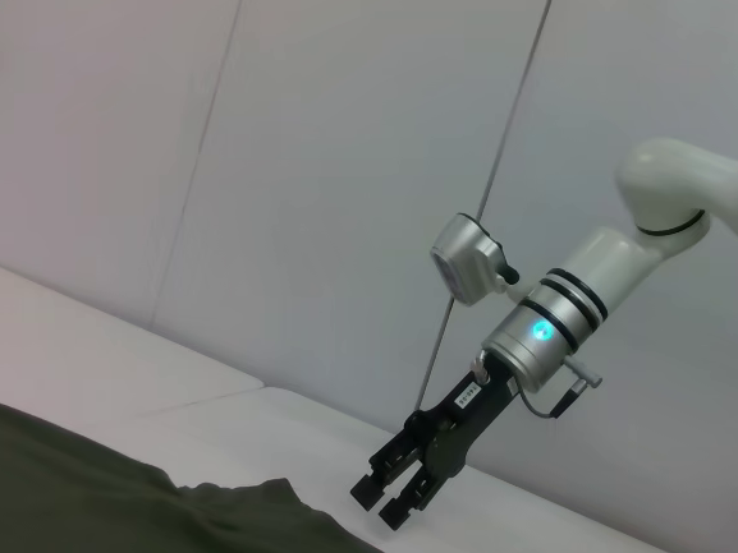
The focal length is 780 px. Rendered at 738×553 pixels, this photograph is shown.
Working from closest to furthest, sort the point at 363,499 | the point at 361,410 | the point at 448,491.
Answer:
the point at 363,499, the point at 448,491, the point at 361,410

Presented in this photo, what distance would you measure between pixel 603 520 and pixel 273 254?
0.472 metres

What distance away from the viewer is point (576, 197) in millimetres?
811

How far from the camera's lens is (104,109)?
102.7 cm

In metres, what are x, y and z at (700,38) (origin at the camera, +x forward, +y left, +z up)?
(0.768, -0.324, 0.233)

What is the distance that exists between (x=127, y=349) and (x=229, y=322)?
0.129 metres

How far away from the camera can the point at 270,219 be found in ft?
3.095

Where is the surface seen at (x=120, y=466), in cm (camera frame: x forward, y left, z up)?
(56.5, 17.8, -13.7)

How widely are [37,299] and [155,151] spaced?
0.237 m

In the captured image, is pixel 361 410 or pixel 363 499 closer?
pixel 363 499

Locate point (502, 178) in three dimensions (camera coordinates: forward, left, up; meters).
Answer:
(0.839, -0.143, 0.106)

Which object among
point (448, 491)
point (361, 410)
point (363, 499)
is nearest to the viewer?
point (363, 499)

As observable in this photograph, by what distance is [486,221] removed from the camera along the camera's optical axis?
2.777ft

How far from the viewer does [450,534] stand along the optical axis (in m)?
0.641

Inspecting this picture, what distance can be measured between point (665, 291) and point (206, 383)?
490mm

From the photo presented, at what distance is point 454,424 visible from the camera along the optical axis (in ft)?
1.932

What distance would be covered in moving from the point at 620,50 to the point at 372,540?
539 millimetres

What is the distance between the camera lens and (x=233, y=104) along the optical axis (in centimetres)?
95.9

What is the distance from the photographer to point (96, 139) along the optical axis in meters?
1.032

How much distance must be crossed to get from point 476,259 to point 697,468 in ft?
1.128

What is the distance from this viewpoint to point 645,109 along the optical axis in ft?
2.581
